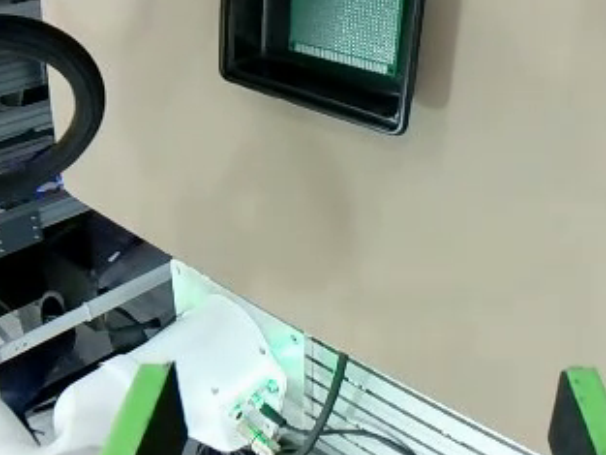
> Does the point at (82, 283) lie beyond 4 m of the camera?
nope
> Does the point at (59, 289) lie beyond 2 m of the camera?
yep
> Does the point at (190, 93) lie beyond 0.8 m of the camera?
nope
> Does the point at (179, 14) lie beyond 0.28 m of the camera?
yep
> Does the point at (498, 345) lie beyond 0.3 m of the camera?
yep
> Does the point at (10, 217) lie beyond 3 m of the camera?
nope
